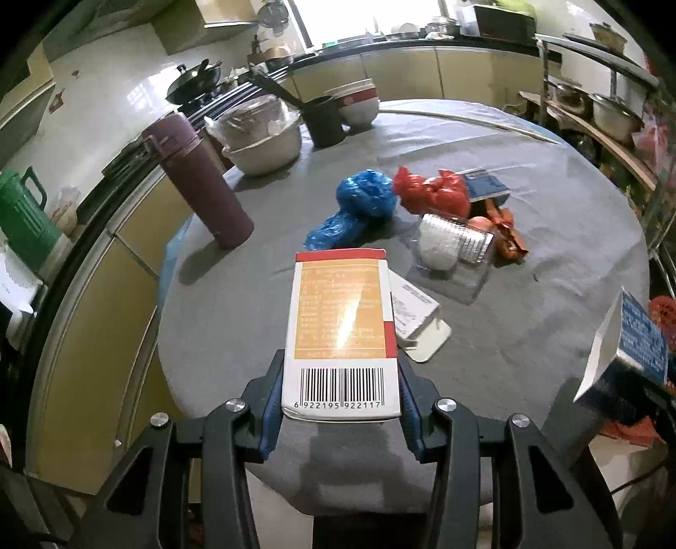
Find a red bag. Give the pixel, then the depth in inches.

(435, 192), 9 inches

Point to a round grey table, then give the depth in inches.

(549, 237), 9 inches

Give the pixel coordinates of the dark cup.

(323, 120)

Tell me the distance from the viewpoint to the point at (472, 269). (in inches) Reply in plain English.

The camera depth at the point at (472, 269) is 9 inches.

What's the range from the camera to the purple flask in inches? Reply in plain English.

The range from the camera to the purple flask is 11 inches.

